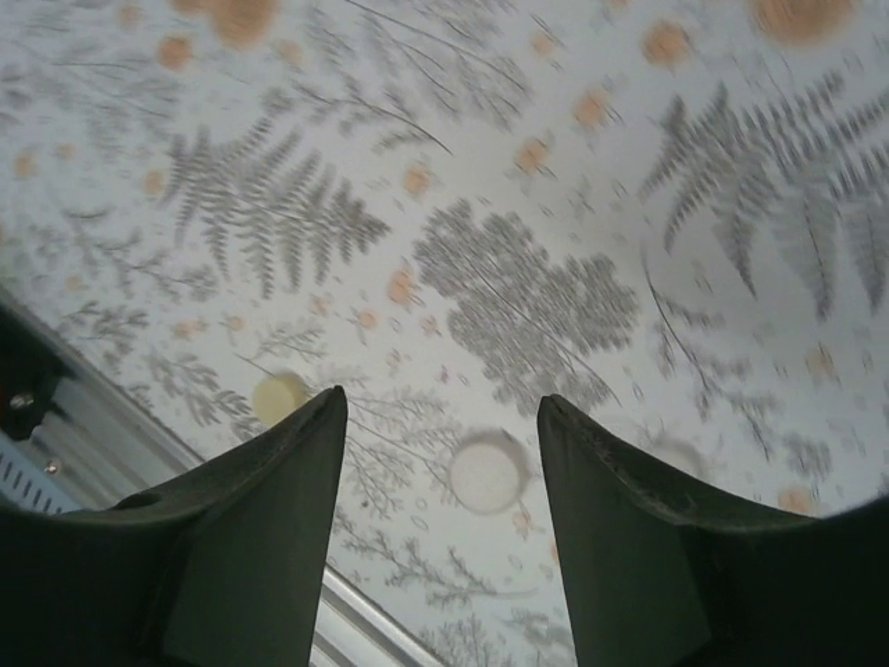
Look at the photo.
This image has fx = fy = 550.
In the gripper's forward direction, the gap from the tips to the pale yellow cap measures 3.9 inches.
